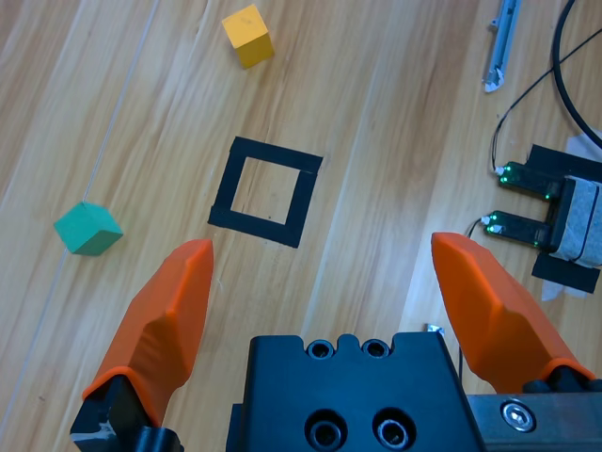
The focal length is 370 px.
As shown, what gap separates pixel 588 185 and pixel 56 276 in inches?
21.99

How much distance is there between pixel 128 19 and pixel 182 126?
16.7 cm

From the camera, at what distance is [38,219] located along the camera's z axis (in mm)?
430

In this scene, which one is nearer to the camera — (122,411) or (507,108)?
(122,411)

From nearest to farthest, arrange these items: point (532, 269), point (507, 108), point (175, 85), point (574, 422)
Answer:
1. point (574, 422)
2. point (532, 269)
3. point (507, 108)
4. point (175, 85)

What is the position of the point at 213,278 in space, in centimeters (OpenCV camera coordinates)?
(-9.2, 5.2, 39.3)

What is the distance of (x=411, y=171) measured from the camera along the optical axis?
385 millimetres

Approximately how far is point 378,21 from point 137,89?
11.52 inches

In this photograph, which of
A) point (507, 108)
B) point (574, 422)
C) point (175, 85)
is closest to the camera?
point (574, 422)

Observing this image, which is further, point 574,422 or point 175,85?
point 175,85

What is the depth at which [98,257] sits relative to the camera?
0.41 metres

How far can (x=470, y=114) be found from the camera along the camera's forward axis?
38.6 cm

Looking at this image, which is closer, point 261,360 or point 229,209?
point 261,360

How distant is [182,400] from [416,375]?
0.37 meters

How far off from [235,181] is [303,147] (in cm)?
8.3

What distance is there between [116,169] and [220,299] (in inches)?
7.80

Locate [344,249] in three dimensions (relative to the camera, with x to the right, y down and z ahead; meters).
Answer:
(0.046, 0.021, 0.381)

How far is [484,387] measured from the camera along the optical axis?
0.34 m

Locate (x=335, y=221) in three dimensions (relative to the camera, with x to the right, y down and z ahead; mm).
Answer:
(37, -7, 387)

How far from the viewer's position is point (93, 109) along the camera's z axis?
17.47 inches

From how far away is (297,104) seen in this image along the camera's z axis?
41.2 centimetres

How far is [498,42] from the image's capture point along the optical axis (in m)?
0.38

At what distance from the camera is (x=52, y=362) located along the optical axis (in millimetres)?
402
